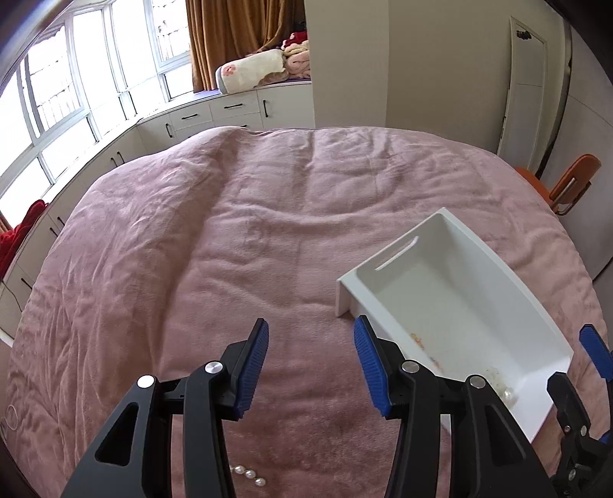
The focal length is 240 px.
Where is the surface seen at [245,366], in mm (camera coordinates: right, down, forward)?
(-24, 38, 81)

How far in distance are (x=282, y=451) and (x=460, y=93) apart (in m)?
1.586

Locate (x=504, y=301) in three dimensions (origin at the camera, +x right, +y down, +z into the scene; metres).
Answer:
(0.256, 0.048, 0.225)

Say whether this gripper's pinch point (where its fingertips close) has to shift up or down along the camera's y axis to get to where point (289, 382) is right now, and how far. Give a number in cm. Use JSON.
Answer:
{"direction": "down", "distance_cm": 10.3}

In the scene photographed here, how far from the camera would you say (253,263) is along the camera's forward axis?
34.4cm

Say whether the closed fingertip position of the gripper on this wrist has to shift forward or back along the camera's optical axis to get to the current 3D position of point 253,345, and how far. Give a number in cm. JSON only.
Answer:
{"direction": "back", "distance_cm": 3.5}

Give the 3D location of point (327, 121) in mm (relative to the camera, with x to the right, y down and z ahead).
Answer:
(98, -750, 1069)

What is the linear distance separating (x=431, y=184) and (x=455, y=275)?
256 mm

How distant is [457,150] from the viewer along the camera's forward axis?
0.561 metres

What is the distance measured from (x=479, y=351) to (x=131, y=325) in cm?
50.5

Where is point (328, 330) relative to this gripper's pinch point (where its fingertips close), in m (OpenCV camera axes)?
(0.026, 0.050, 0.162)

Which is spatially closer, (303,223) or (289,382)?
(289,382)

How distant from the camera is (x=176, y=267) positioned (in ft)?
1.124

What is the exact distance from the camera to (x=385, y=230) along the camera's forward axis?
1.257ft

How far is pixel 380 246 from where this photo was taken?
36.2cm

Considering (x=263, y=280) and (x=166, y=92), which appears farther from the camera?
(x=166, y=92)

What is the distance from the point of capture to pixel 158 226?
1.188 ft

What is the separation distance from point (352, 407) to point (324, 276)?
185mm

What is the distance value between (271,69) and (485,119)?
1351 mm

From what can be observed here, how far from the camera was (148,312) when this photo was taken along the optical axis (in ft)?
0.934

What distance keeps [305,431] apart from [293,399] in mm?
42

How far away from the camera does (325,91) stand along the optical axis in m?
0.931

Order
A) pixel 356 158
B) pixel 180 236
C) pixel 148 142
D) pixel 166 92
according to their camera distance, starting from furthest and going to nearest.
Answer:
pixel 166 92, pixel 148 142, pixel 356 158, pixel 180 236

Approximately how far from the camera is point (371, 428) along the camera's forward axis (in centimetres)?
21.7

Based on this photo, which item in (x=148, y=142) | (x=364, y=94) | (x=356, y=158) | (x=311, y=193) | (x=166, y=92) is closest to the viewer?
(x=311, y=193)

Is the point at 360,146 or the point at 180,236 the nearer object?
the point at 180,236

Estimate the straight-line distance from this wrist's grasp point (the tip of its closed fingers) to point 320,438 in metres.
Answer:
0.181
